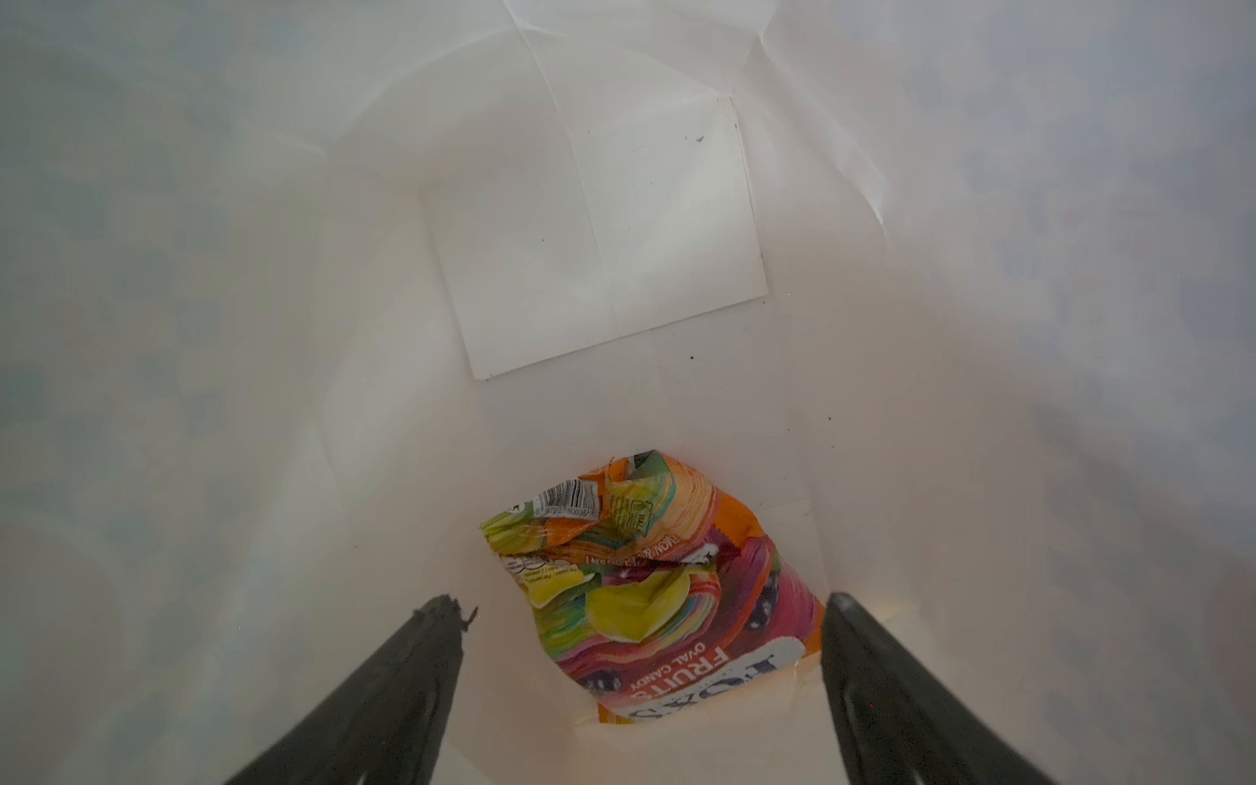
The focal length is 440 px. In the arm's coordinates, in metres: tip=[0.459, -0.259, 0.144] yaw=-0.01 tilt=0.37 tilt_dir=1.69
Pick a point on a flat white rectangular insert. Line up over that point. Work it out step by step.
Flat white rectangular insert: at (612, 237)
Spot straight below the gripper: (642, 494)
Gap right in the image ≈ -0.016 m
Gap up in the image ≈ 0.100 m
Image right, in the arm's axes = (cos(yaw), sin(yaw)) = (cos(-0.01), sin(-0.01)) = (1.000, -0.010)
Image up, in the arm's axes = (-sin(yaw), cos(yaw)) = (0.010, 1.000)
Move = gap right · image right + gap up · image up = -0.016 · (1.000, -0.010) + 0.100 · (0.010, 1.000) = (-0.015, 0.100) m
Target = tip + move = (0.459, -0.259) + (-0.015, 0.100) = (0.444, -0.159) m
Distance to move = √((-0.015)² + 0.100²) = 0.101 m
Already lined up (within 0.02 m)? 0.101 ≥ 0.02, so no
